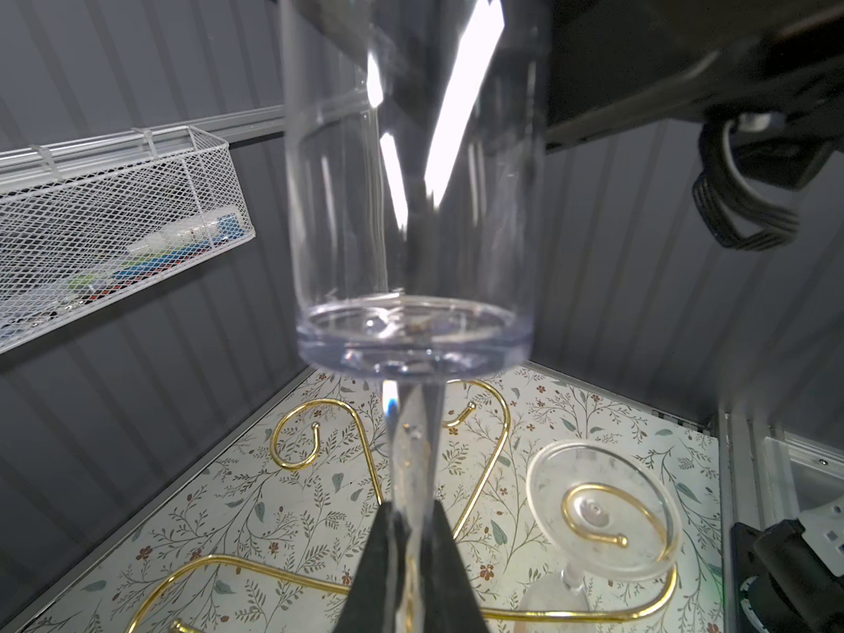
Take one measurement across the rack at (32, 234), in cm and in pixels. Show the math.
True span: about 16.8 cm
Edges: (8, 151), (82, 316)
Apparent span = sqrt((82 - 8)^2 + (316 - 151)^2) = 181 px
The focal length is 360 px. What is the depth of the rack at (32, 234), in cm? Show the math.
Distance = focal length * true span / apparent span = 360 * 16.8 / 181 = 33.4 cm
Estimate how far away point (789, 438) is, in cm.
59.4
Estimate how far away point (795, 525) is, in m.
0.35
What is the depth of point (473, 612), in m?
0.06
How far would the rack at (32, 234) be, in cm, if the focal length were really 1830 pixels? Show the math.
Distance = focal length * true span / apparent span = 1830 * 16.8 / 181 = 169.9 cm
